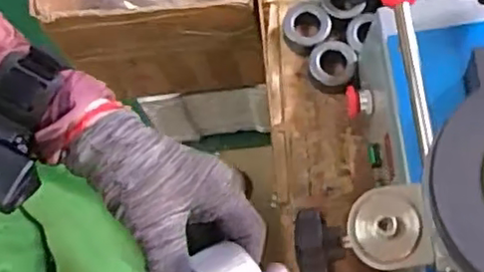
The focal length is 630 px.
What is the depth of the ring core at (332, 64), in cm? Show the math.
Edge pixels: (307, 63), (357, 63)
Physical size ≈ 6.5 cm
Apparent size = 357 - 307 = 50 px
Distance from the camera = focal length * physical size / apparent size = 630 * 6.5 / 50 = 81.9 cm
